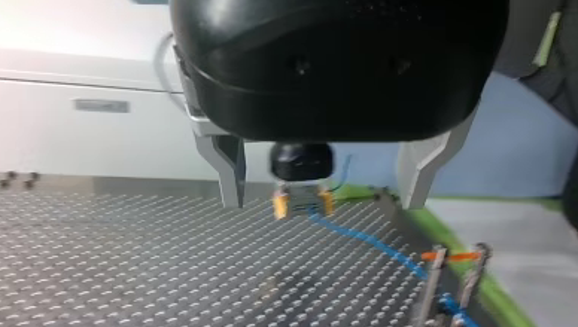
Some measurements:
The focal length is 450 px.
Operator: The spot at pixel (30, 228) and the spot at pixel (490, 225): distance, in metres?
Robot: 0.623 metres
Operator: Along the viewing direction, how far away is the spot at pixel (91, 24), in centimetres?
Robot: 107.0 centimetres
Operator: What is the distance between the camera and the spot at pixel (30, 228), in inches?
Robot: 20.1 inches
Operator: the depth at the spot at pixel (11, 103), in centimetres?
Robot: 100.9 centimetres
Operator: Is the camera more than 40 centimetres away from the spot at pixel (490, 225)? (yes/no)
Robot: yes
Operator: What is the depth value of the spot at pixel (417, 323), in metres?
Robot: 0.264 metres
